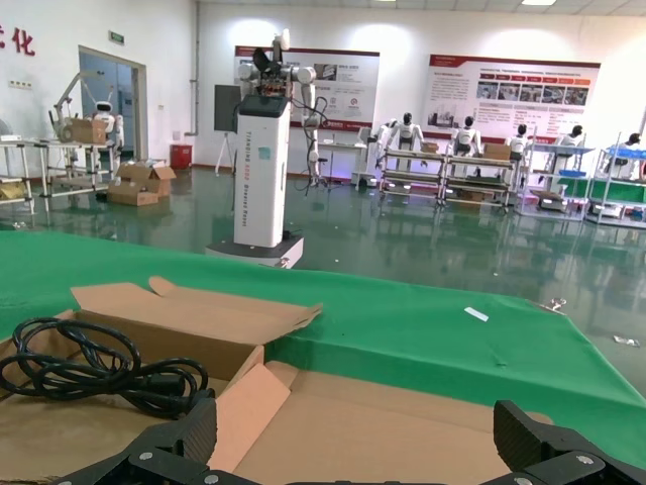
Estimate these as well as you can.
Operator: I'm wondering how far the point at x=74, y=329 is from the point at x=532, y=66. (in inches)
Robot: about 273.2 inches
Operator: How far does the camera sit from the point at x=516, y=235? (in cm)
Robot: about 449.8 centimeters
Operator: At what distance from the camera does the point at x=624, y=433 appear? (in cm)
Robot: about 41.6 centimeters
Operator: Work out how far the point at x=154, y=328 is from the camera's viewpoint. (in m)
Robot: about 0.463 meters
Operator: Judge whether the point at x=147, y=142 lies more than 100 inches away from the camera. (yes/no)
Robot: yes
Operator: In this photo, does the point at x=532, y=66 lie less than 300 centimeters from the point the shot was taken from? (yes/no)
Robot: no
